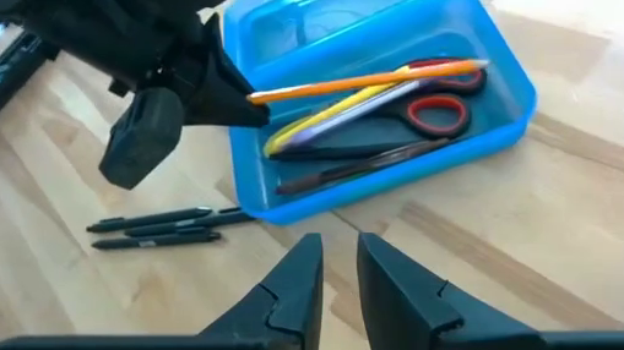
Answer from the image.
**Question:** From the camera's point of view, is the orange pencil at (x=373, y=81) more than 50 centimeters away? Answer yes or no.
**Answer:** No.

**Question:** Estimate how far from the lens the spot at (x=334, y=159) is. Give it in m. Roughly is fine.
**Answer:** 0.33 meters.

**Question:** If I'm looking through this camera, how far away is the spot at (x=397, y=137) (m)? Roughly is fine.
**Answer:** 0.31 meters.

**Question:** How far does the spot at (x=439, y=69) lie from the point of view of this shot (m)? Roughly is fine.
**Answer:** 0.31 meters.

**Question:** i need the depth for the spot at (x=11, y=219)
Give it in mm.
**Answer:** 451 millimeters.

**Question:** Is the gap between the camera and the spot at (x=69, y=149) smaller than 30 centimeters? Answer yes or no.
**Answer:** No.

